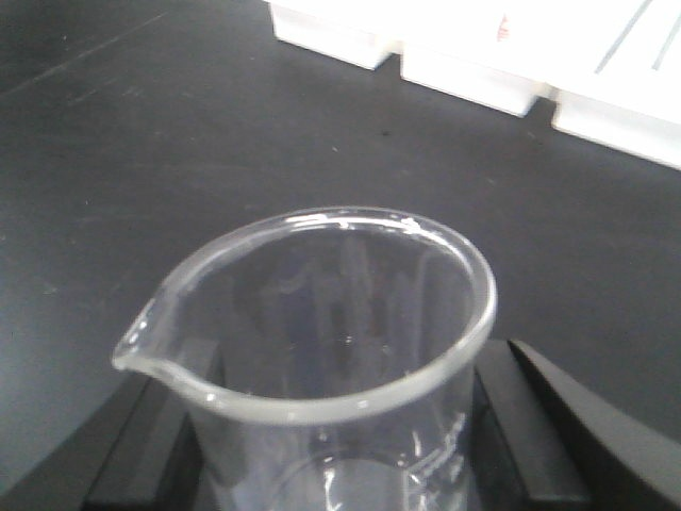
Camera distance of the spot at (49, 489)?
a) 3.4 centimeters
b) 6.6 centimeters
b)

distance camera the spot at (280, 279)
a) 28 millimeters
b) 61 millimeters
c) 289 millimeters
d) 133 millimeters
d)

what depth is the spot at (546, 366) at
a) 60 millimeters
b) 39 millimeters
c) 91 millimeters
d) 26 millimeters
c)

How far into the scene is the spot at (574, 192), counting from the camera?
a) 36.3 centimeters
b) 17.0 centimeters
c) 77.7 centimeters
a)

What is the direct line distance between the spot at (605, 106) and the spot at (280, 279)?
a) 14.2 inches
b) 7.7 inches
a)

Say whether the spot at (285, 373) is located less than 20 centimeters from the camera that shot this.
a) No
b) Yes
b)

